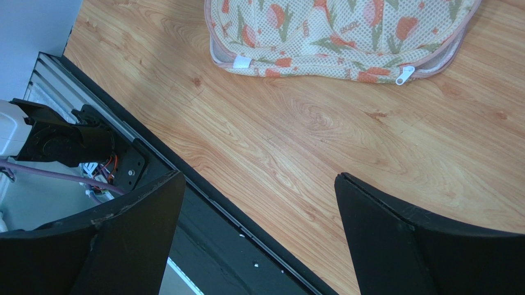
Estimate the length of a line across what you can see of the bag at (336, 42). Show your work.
Real size ≈ 30.6 cm
Opposite edges: (210, 42), (461, 42)
Apparent size = 461 - 210 = 251 px
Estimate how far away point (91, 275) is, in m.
0.070
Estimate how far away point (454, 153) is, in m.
0.271
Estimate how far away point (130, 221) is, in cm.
9.1
